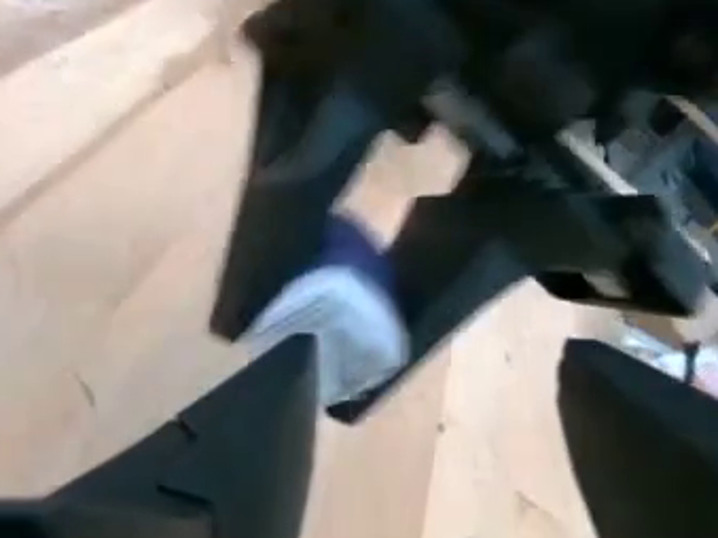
Q1. please estimate depth for the spot at pixel column 60, row 13
A1. 33.1 centimeters

Q2. How far back from the lens is the spot at pixel column 229, row 195?
A2. 32.4 centimeters

Q3. the spot at pixel column 157, row 390 or the spot at pixel column 422, row 81 nearer to camera
A3. the spot at pixel column 422, row 81

Q4. Report the depth value at the spot at pixel column 236, row 477.
A4. 6.5 centimeters

Q5. Give me the range from the camera to the spot at pixel column 316, row 170.
A5. 14.5 centimeters

Q6. Can you estimate how far the spot at pixel column 157, row 390 is from the spot at pixel column 60, row 13?
A6. 20.6 centimeters

Q7. How far into the scene is the spot at pixel column 560, row 517, counting from the camera?
A7. 32.3 centimeters

